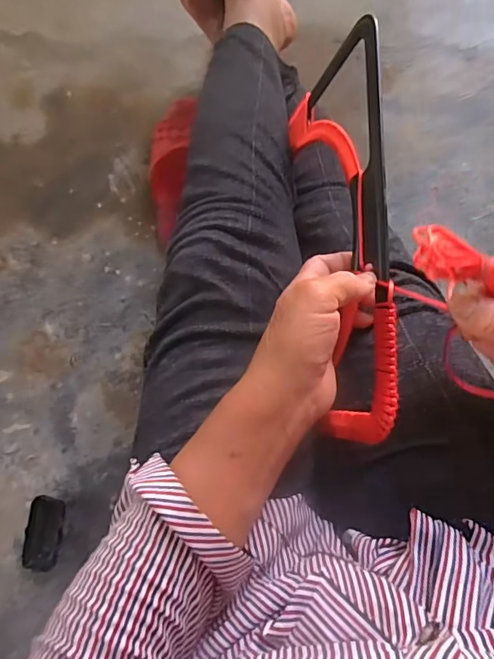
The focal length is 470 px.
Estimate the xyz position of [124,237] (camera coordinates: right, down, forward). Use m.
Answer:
(-0.198, -0.148, 0.763)

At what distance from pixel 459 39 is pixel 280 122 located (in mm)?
429

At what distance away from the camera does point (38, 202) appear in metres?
0.787

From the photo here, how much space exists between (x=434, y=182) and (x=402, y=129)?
109 mm

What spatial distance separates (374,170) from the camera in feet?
1.139

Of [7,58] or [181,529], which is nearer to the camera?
[181,529]

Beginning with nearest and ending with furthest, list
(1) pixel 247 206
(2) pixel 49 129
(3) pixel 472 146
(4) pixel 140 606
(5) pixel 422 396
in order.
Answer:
1. (4) pixel 140 606
2. (5) pixel 422 396
3. (1) pixel 247 206
4. (3) pixel 472 146
5. (2) pixel 49 129

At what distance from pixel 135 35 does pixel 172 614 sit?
86.9 centimetres

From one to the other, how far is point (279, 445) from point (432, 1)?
774 mm

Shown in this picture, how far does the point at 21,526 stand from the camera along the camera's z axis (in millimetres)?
734

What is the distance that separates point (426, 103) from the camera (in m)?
0.727

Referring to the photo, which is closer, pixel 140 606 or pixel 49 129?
pixel 140 606

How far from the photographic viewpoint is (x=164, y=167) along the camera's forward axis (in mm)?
713

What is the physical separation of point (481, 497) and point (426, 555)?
0.062m

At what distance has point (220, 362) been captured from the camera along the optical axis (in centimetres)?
38.0

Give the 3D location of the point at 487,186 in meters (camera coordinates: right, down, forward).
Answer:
(0.355, -0.212, 0.699)

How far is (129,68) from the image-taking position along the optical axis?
2.597ft

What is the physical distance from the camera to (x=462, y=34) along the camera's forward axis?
0.722 m

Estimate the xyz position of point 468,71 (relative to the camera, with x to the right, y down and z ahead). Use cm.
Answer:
(33.7, -39.2, 71.8)

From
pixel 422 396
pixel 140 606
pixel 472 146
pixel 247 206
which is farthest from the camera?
pixel 472 146

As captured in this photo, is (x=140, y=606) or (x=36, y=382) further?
(x=36, y=382)

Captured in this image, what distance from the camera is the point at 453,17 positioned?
72.5cm

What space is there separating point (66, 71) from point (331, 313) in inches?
29.49
